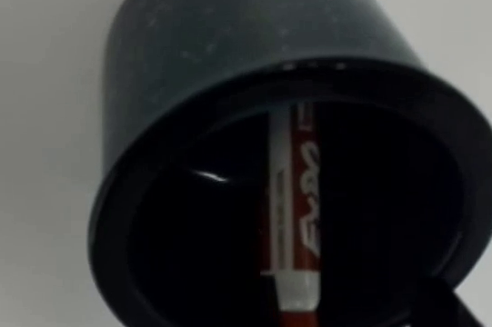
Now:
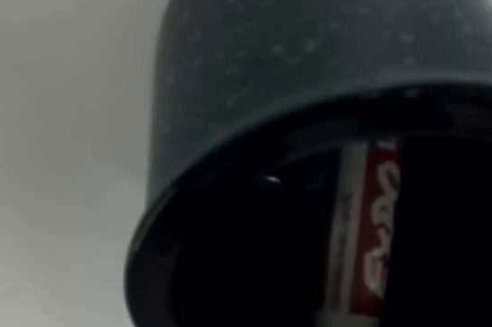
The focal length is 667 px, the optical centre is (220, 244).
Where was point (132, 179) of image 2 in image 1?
[88, 185]
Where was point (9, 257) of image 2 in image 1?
out of view
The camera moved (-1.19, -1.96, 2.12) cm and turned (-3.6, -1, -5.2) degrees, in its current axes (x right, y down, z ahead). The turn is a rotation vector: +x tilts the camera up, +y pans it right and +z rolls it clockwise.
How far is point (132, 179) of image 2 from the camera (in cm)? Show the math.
In image 1: (88, 185)
Lens distortion: small
Corrected for the turn = (88, 185) rotated by (3.6, 1, 5.2) degrees = (107, 131)
Disparity in y = 131 - 179 = -48 px
Pixels from centre = 131 - 244 = -113 px
Depth = (focal length * move down - pixels from centre * move ahead) / disparity = (667 * (-1.96) - (-113) * 2.12) / (-48) = (-1307.32 - (-239.56)) / (-48) = -1067.76 / (-48) = 22.2 cm
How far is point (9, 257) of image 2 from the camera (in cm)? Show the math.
In image 1: out of view, so can't triangulate
Depth by eye ≈ 25.2 cm
